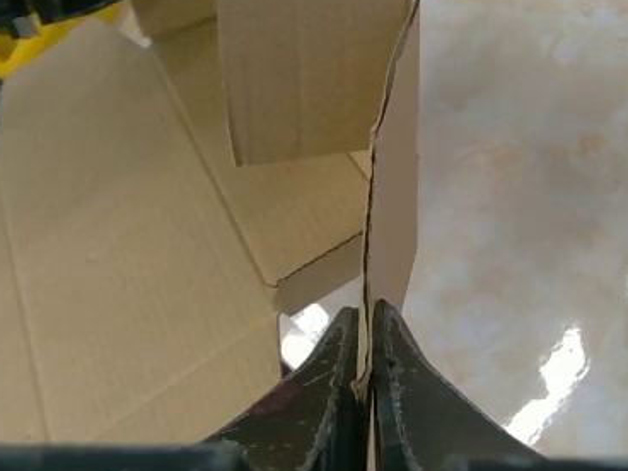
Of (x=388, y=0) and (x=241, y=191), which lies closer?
(x=388, y=0)

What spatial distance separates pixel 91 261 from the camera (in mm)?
264

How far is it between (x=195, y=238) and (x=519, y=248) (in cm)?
18.7

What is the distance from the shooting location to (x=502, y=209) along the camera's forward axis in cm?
36.2

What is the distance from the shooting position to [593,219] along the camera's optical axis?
336 mm

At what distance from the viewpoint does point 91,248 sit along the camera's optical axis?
26.8cm

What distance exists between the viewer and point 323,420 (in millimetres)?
86

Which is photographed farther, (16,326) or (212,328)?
(16,326)

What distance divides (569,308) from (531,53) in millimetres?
145

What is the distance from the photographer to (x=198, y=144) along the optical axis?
0.271 meters

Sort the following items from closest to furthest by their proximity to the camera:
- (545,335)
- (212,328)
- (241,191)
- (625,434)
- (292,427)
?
(292,427) < (212,328) < (241,191) < (625,434) < (545,335)

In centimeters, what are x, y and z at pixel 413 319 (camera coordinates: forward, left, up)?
(37.9, -5.7, -4.8)

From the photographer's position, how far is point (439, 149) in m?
0.388

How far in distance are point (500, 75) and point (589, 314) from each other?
0.144 meters

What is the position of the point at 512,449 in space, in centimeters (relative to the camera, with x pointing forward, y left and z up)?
(7.4, -2.2, -2.4)

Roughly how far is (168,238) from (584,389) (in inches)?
8.55

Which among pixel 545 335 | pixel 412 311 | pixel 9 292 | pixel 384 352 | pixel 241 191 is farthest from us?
pixel 412 311

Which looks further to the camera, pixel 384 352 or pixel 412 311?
pixel 412 311

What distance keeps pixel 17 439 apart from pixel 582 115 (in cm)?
30.0

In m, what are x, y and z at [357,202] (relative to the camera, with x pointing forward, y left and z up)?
(0.228, -0.015, 0.011)

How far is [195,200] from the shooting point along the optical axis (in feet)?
0.841

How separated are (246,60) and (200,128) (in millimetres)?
123

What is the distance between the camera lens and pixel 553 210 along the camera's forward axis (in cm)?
34.7
